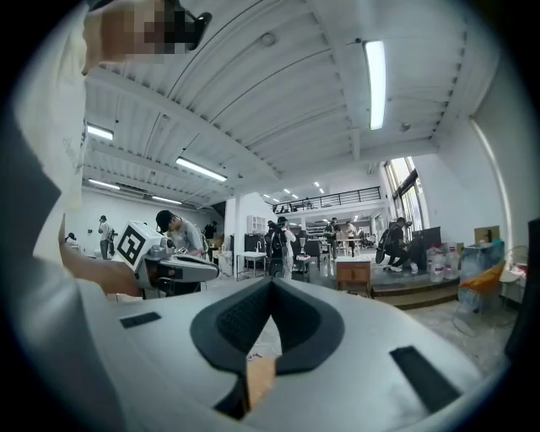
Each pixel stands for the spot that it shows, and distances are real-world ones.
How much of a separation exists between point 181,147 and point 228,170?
4.276 ft

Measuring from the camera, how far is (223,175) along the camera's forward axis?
2867 millimetres

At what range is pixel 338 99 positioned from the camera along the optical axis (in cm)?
129.3

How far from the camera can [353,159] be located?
96.26 inches

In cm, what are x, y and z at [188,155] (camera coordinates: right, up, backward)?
(-184.2, 120.6, -241.4)

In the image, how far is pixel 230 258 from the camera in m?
3.91

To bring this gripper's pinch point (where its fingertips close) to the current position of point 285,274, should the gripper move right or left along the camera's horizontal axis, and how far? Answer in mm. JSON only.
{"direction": "right", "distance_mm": 278}

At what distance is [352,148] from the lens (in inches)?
91.90

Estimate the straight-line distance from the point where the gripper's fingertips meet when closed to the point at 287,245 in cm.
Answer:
239.2

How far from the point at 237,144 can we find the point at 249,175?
131.4 centimetres

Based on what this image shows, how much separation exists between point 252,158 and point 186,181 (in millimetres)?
2448

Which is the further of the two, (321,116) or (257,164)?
(257,164)

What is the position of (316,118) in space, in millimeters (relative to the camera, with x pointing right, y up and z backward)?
(700, 1422, -1674)

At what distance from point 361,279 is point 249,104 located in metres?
3.35

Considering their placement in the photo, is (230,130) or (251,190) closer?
(230,130)

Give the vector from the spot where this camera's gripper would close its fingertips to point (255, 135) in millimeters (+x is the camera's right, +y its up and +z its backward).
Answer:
(-285, 1375, -1959)

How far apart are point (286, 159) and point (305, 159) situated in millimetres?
466

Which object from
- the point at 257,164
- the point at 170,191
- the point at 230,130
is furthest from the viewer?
the point at 170,191

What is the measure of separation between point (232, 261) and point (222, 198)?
2.23 metres

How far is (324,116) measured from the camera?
5.296 feet

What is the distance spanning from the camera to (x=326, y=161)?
9.220 ft

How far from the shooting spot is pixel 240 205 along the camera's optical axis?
427.4cm

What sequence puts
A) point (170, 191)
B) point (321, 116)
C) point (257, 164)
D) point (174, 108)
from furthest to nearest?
point (170, 191) → point (257, 164) → point (321, 116) → point (174, 108)

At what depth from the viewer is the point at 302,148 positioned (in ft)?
8.10

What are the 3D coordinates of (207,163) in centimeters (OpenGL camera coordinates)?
(-154.3, 113.4, -280.6)

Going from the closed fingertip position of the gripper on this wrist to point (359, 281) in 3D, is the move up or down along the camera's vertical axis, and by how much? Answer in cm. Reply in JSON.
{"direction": "down", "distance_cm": 124.6}

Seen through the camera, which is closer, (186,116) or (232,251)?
(186,116)
